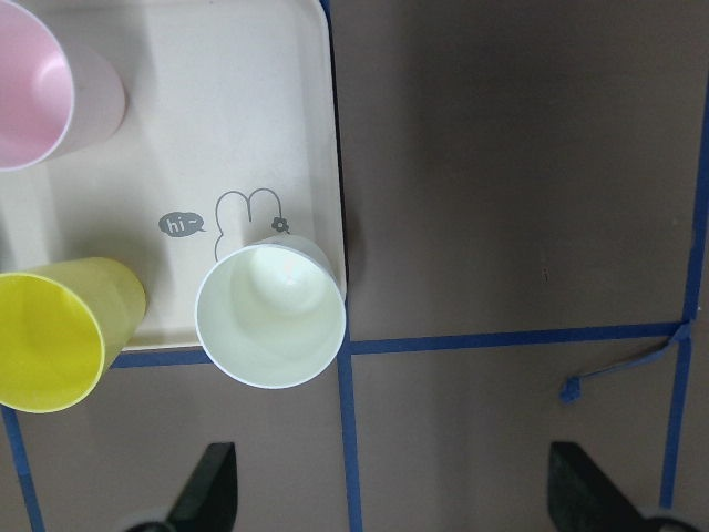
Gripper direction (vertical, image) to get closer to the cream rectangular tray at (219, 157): up.
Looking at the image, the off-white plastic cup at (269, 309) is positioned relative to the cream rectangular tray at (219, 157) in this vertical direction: down.
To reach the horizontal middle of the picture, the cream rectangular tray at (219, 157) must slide right.
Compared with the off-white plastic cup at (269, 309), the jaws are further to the right in the image.
